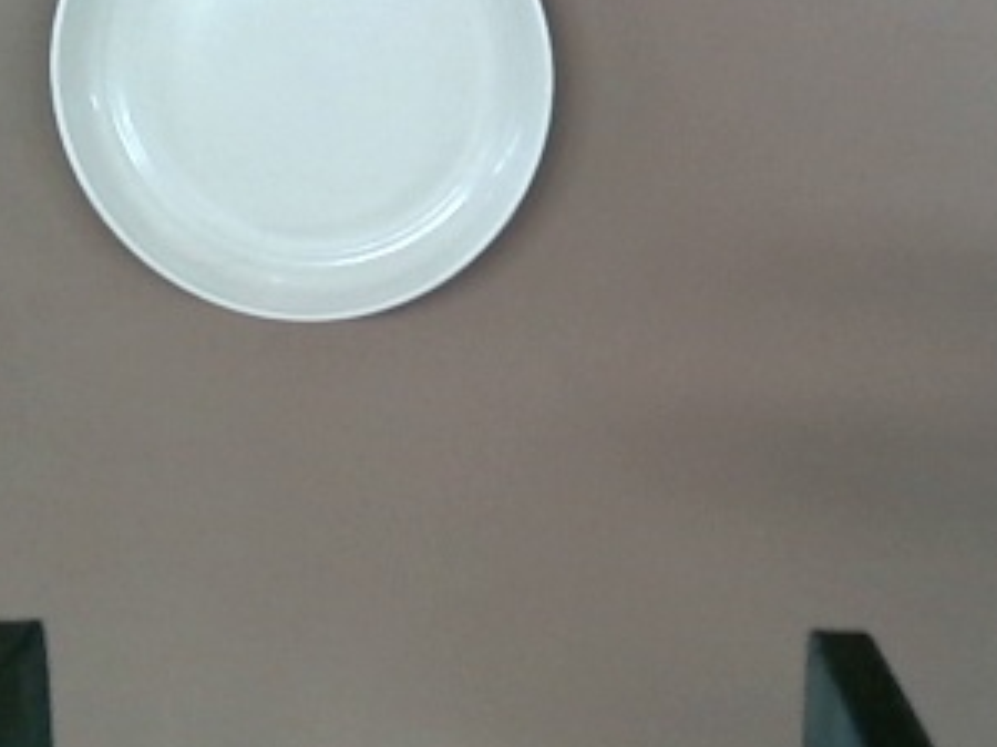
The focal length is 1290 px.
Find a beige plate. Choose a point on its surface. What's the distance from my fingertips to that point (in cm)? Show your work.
Where the fingertips would meet: pixel (438, 659), depth ~ 16.4 cm
Beige plate: pixel (307, 68), depth ~ 53.1 cm
Ahead = object depth - fingertip depth = 53.1 - 16.4 = 36.7 cm
Right of the fingertips ~ -7.8 cm
Down from the fingertips ~ -11.1 cm
Straight-line distance = sqrt(ahead**2 + right**2 + down**2) = sqrt(36.7**2 + (-7.8)**2 + (-11.1)**2) = 39.1 cm
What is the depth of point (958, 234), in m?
0.553
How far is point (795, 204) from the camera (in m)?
0.549
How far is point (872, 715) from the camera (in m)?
0.126
